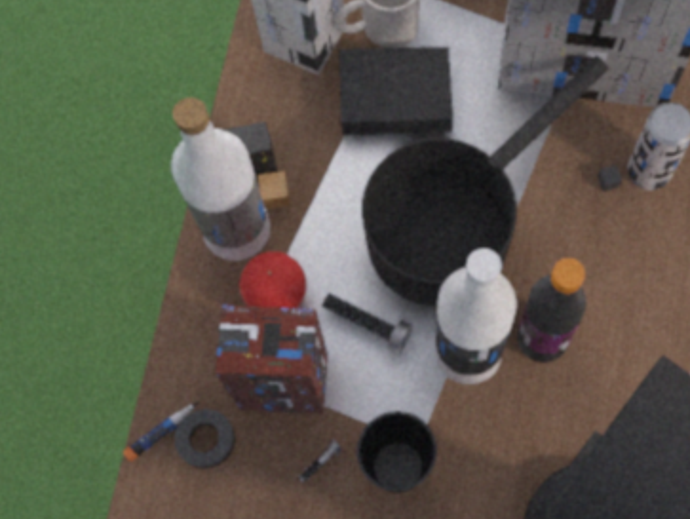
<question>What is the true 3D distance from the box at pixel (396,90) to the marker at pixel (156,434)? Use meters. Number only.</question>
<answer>0.47</answer>
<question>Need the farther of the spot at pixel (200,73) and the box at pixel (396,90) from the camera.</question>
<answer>spot at pixel (200,73)</answer>
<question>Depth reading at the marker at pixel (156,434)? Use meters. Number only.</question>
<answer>1.29</answer>
